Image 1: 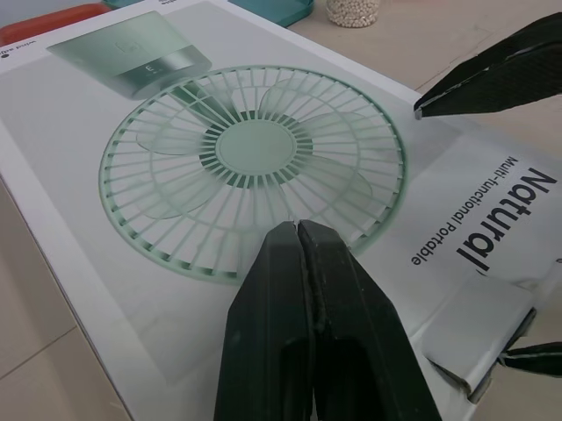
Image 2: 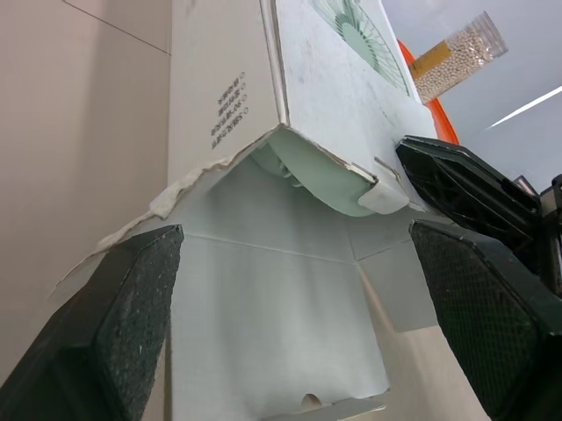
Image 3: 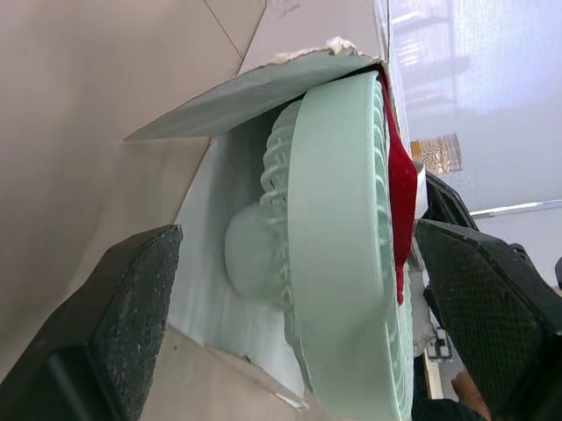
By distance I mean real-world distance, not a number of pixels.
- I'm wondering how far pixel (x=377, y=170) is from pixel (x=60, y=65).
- That's roughly 98 millimetres.
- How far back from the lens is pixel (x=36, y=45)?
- It's 98 millimetres away.
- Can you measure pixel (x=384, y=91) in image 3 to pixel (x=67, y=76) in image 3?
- approx 98 millimetres
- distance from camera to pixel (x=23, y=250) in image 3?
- Looks like 84 millimetres.
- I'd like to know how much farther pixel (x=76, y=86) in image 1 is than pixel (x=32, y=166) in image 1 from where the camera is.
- Pixel (x=76, y=86) in image 1 is 30 millimetres farther back.
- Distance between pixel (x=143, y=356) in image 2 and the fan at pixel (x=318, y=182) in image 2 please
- Around 94 millimetres.
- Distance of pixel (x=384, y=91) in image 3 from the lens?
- Around 109 millimetres.
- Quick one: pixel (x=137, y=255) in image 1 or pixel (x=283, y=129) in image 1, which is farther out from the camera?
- I'd go with pixel (x=283, y=129) in image 1.
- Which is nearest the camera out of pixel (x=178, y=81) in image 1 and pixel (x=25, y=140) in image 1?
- Pixel (x=25, y=140) in image 1 is closest.
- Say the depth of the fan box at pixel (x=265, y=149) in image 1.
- About 130 millimetres.
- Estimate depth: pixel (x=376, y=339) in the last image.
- Estimated at 85 millimetres.
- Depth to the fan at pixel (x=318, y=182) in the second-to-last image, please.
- Looks like 143 millimetres.
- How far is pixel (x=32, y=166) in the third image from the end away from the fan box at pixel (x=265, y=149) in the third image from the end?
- roughly 83 millimetres
